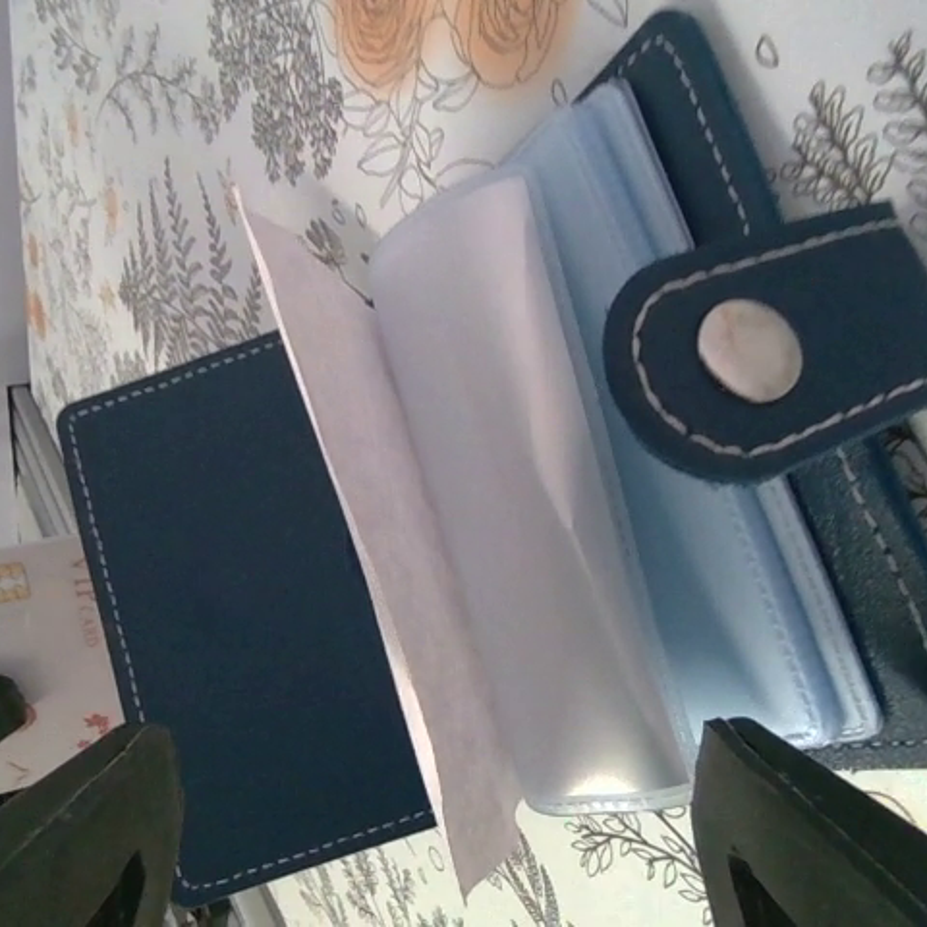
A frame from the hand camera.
Input: Is nudging the white card near 2,618 to the right in the camera frame the way to close the gap between it and the gripper?
Output: Yes
Input: Should a hand pushing the white card near 2,618 toward the gripper rest on its right side, camera's view?
Output: No
